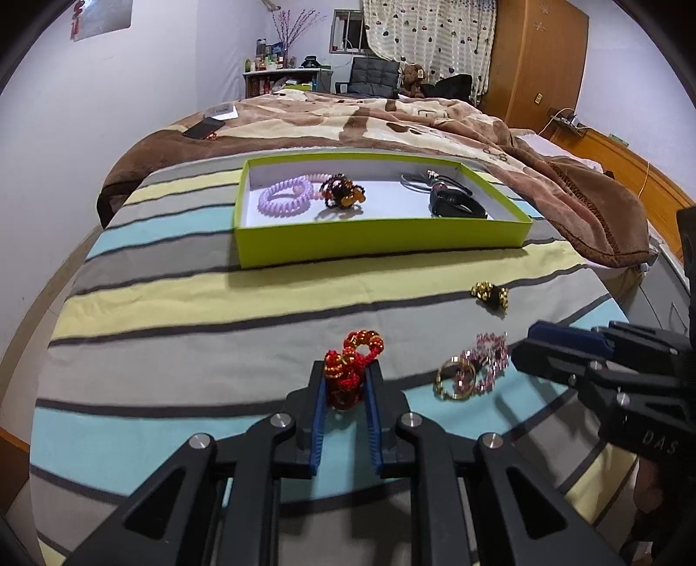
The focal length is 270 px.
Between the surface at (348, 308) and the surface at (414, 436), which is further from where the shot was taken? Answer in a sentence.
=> Of the surface at (414, 436) and the surface at (348, 308), the one sitting further away is the surface at (348, 308).
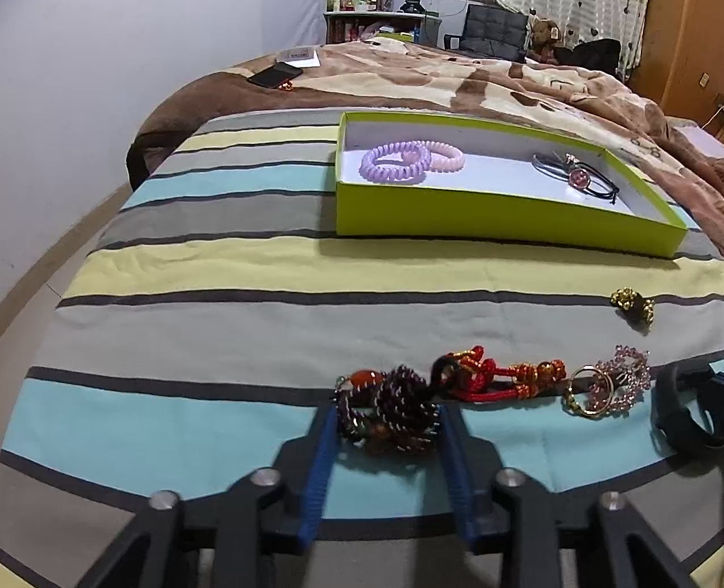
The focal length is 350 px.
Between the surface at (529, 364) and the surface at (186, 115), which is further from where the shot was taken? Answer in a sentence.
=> Of the surface at (186, 115) and the surface at (529, 364), the one sitting further away is the surface at (186, 115).
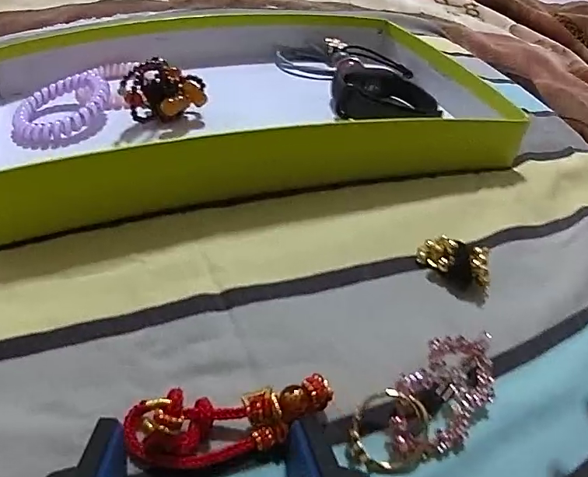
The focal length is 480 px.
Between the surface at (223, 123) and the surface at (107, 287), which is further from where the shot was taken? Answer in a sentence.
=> Of the surface at (107, 287) and the surface at (223, 123), the one sitting further away is the surface at (223, 123).
